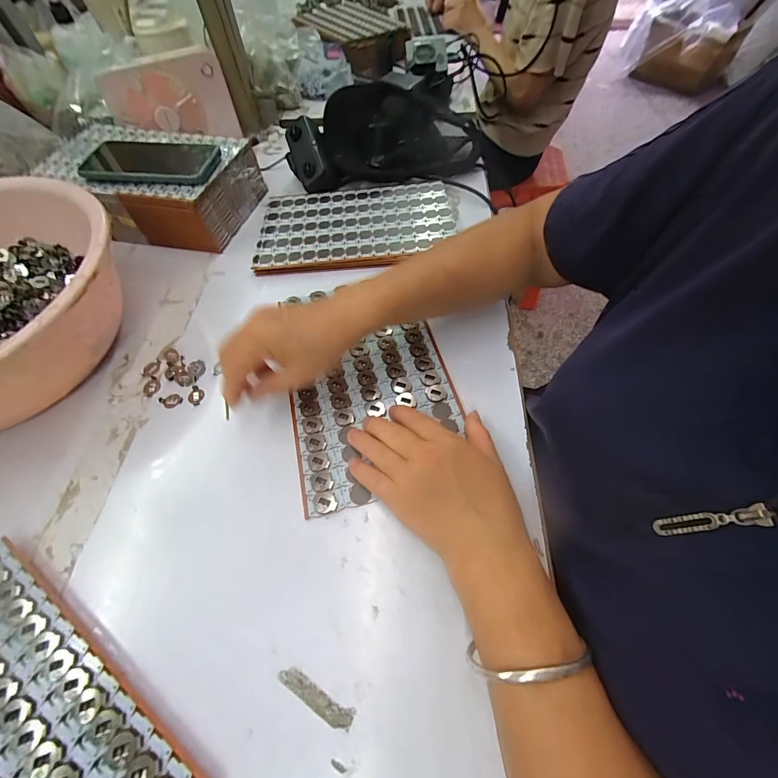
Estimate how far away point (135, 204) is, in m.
0.442
